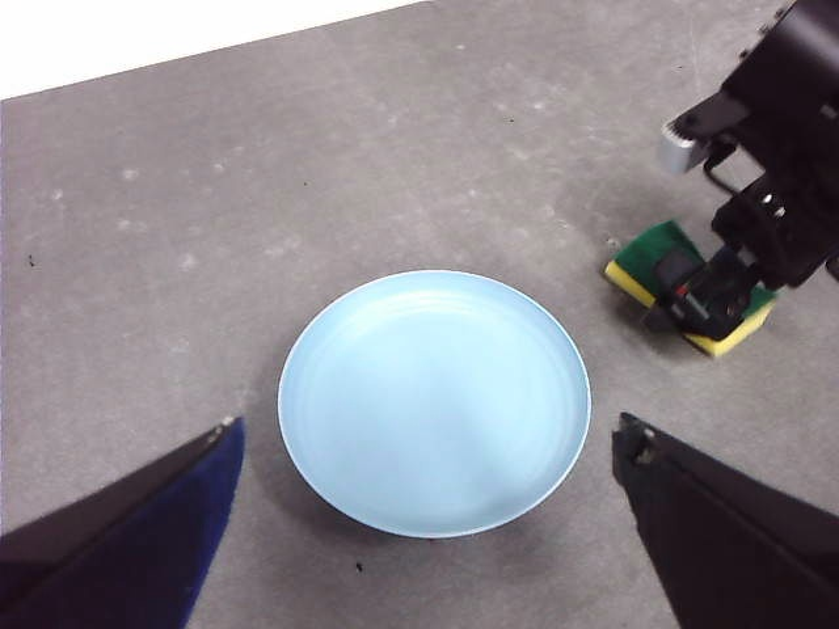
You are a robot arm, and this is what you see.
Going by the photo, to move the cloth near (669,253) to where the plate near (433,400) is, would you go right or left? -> left
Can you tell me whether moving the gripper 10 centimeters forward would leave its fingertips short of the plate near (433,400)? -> yes
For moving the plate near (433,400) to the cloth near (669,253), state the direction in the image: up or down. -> up
